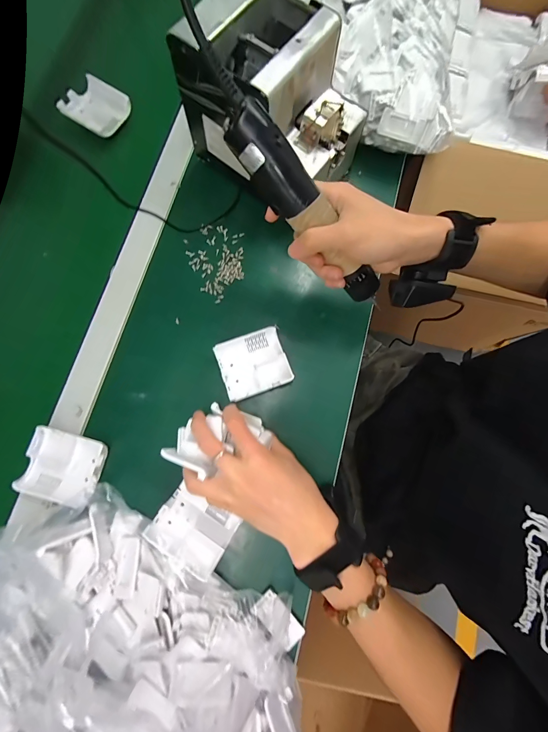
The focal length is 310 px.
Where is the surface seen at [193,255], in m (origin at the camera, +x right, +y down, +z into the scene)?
(-0.106, -0.146, 0.411)

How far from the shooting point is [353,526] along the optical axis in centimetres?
45.2

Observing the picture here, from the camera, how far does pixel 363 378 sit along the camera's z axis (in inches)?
20.58

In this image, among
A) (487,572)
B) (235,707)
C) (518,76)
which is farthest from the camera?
(518,76)

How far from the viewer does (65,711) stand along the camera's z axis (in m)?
0.280

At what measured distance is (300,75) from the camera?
12.09 inches

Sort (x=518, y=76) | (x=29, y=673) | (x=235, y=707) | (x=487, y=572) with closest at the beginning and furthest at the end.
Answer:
(x=487, y=572), (x=235, y=707), (x=29, y=673), (x=518, y=76)

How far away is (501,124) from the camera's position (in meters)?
0.538

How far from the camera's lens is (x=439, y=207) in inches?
20.17

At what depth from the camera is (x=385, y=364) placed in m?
0.513

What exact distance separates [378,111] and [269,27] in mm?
155

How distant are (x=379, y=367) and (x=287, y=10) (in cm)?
44.9

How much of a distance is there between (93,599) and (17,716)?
9.0cm

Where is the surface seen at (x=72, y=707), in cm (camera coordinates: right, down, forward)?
(-18.3, 31.0, 28.2)

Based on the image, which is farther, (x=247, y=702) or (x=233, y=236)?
(x=233, y=236)

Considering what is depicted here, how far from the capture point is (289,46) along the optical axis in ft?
0.973

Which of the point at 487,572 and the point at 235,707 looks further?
the point at 235,707

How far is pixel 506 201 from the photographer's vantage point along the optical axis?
0.488m

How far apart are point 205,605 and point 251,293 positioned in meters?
0.346

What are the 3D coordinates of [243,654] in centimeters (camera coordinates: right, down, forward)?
(-2.8, 26.2, 28.3)

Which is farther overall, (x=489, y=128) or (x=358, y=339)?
(x=489, y=128)

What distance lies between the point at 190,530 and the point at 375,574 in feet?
0.611

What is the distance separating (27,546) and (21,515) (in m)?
0.047
